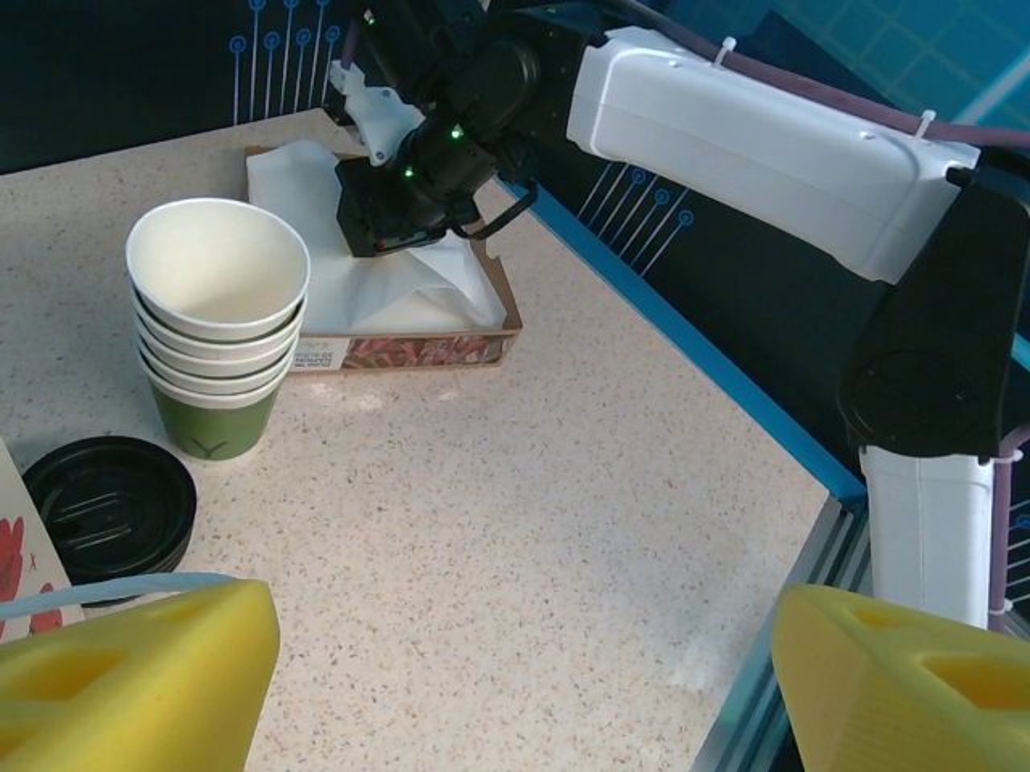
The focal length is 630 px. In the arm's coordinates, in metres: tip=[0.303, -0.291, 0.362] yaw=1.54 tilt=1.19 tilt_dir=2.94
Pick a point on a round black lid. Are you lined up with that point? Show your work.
Round black lid: at (105, 507)
Going straight down, the gripper lands: below the image
Gap right in the image: about -0.136 m
Gap up in the image: about 0.137 m
Image right, in the arm's axes = (cos(yaw), sin(yaw)) = (cos(1.54), sin(1.54)) = (0.031, 1.000)
Image up, in the arm's axes = (-sin(yaw), cos(yaw)) = (-1.000, 0.031)
Move = gap right * image right + gap up * image up = -0.136 * (0.031, 1.000) + 0.137 * (-1.000, 0.031) = (-0.141, -0.132) m
Goal = tip + move = (0.303, -0.291) + (-0.141, -0.132) = (0.162, -0.423) m
Length of the move = sqrt((-0.141)^2 + (-0.132)^2) = 0.193 m
Lined up (within 0.02 m)? 0.193 >= 0.02, so no
